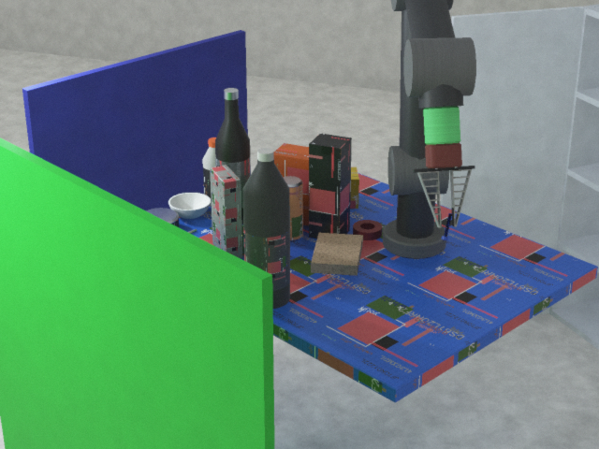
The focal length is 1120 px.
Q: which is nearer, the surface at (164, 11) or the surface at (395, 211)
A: the surface at (395, 211)
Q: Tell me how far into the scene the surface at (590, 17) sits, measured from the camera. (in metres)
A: 3.08 metres
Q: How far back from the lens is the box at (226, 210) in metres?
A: 2.27 metres
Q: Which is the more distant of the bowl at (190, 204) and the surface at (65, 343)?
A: the bowl at (190, 204)
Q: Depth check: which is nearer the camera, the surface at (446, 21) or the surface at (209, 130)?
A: the surface at (446, 21)
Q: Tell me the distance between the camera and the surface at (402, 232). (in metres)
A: 2.34 metres
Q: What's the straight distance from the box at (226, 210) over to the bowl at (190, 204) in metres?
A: 0.29 metres
